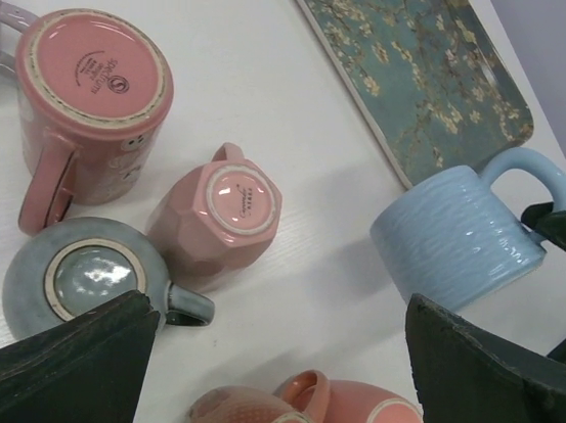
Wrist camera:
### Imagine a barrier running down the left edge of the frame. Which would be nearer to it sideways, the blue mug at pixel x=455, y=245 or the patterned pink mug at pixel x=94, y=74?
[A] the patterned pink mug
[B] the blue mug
A

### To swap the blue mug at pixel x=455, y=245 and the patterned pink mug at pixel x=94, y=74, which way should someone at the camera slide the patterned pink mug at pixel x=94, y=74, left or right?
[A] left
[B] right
B

